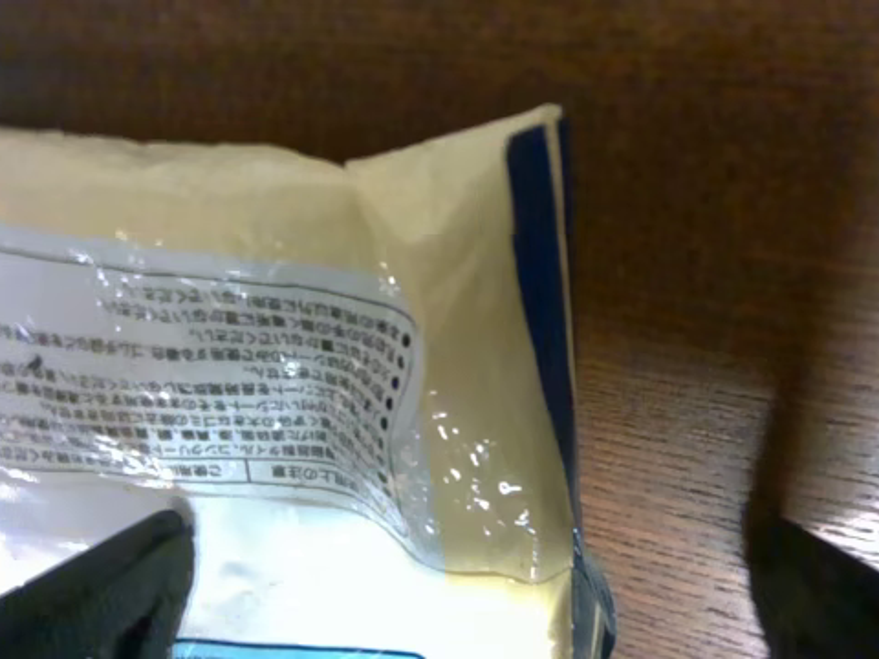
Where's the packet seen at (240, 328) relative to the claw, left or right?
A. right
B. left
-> B.
